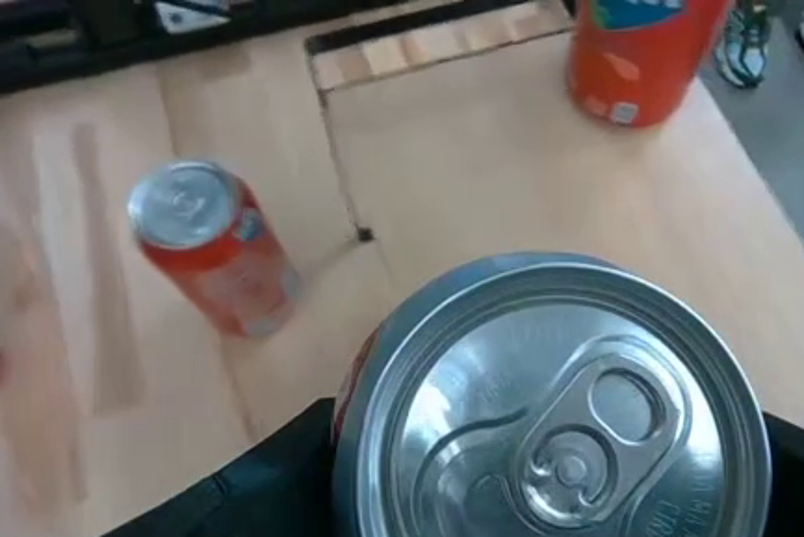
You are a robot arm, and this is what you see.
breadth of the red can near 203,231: 6.0 cm
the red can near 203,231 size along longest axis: 11.9 cm
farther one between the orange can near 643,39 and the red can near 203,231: the red can
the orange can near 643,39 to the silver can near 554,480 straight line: 23.3 cm
